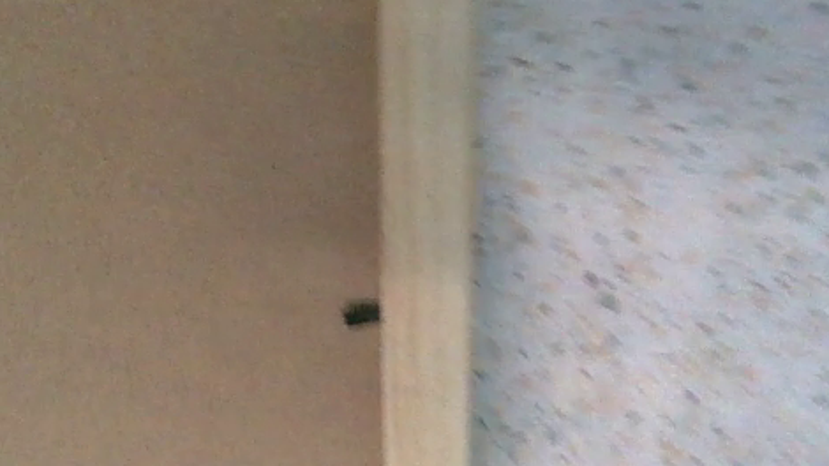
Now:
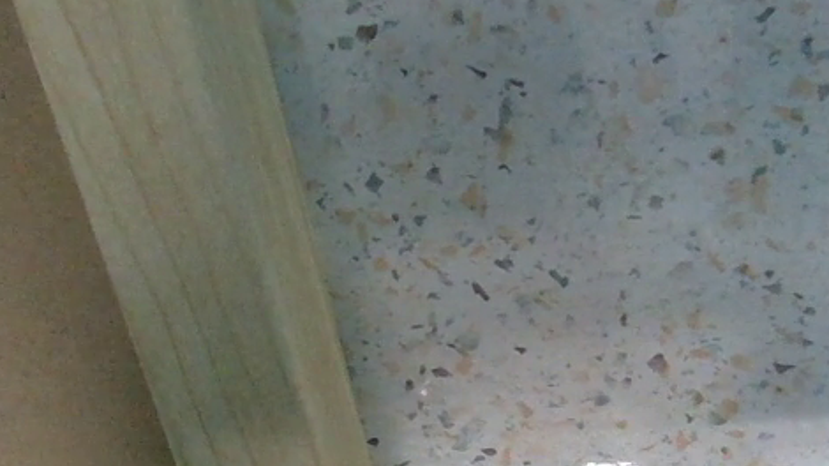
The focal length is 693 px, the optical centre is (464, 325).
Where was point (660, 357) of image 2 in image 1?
out of view
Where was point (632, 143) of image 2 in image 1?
out of view
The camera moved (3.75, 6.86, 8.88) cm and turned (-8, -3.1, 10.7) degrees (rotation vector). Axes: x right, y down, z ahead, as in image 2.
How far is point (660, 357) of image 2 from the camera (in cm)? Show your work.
Match in image 1: out of view, so can't triangulate
Depth ~ 10.8 cm
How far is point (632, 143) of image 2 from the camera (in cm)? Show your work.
Match in image 1: out of view, so can't triangulate
Depth ~ 9.8 cm
